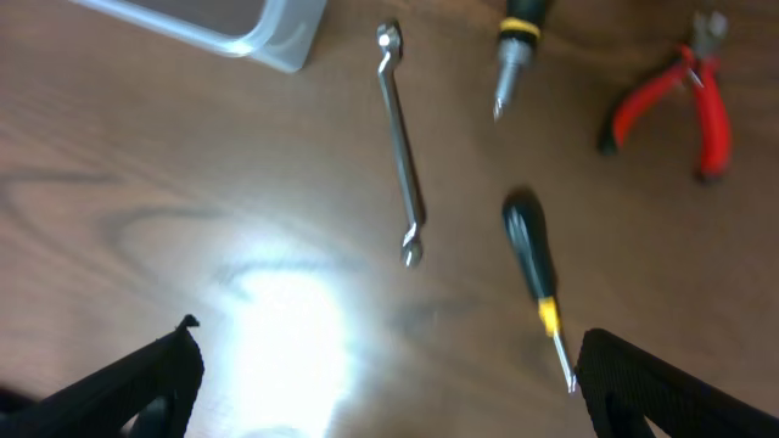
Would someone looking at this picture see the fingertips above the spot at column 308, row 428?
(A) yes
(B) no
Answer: A
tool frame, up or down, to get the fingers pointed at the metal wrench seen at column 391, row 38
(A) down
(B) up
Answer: B
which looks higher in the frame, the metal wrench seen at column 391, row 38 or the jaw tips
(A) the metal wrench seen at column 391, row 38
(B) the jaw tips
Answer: A
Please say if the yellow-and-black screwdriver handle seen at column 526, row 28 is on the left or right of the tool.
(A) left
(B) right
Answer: B
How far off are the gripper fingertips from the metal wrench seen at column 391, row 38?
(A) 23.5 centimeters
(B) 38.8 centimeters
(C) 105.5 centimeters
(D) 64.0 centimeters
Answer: A
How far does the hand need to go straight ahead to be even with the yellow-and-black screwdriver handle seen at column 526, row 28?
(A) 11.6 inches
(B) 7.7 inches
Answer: B
